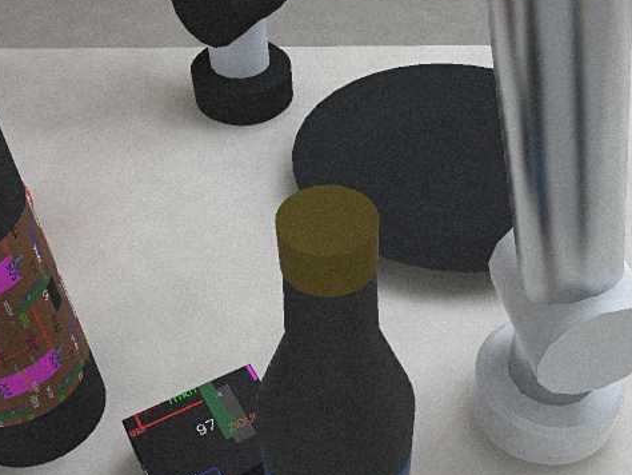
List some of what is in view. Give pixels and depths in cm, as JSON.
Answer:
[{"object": "bottle", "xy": [335, 411], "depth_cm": 26.9}, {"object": "box", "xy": [202, 451], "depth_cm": 41.1}]

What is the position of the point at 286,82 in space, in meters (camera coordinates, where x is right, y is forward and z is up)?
(-0.022, 0.648, 0.120)

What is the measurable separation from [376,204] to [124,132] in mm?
212

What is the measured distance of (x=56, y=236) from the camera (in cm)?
57.2

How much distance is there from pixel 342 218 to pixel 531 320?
168mm

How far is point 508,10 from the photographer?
260 millimetres

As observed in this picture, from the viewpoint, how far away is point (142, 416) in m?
0.428

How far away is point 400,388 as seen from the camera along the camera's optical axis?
28.5 cm

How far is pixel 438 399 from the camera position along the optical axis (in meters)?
0.462

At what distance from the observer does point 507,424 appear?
41.6 cm

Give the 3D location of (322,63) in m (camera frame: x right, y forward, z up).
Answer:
(0.006, 0.715, 0.149)

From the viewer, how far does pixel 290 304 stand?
0.251m

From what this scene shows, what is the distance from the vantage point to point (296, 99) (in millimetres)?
678
